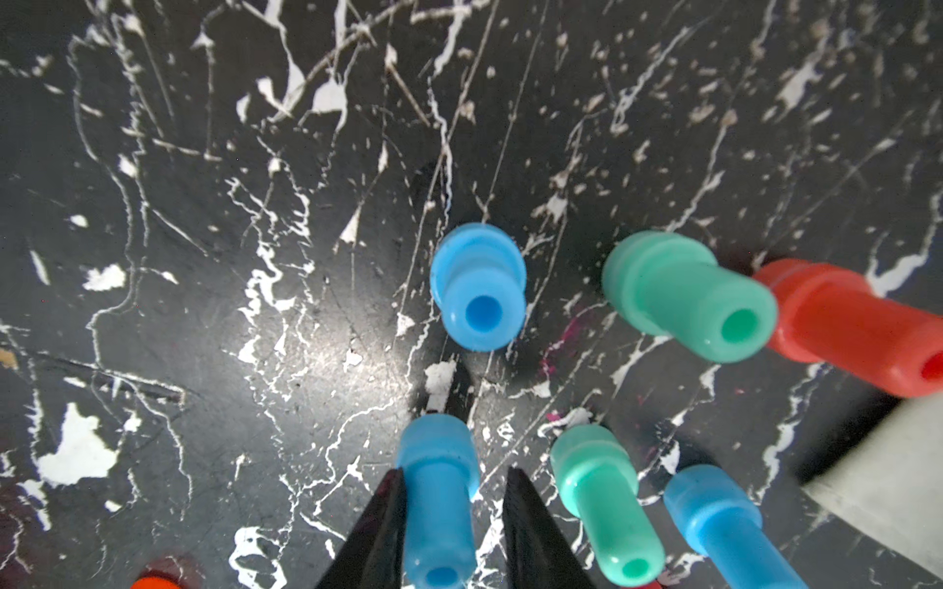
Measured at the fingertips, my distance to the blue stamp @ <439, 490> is 9 millimeters.
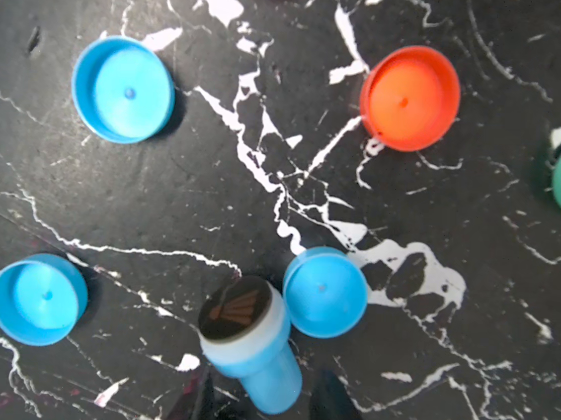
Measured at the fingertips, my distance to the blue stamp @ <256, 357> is 15 millimeters.
